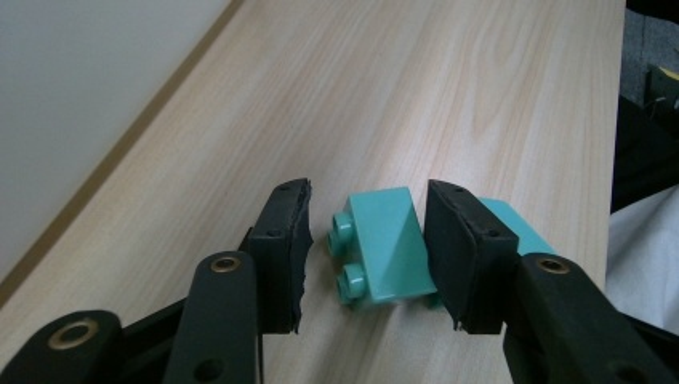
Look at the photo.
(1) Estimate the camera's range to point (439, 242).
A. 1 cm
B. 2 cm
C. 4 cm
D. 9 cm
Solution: D
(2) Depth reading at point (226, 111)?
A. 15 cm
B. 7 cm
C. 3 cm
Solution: A
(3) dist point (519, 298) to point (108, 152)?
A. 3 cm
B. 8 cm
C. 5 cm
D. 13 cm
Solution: D
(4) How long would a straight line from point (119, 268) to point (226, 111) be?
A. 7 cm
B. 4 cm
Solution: A
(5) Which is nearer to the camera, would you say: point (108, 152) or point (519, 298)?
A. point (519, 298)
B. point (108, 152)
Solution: A
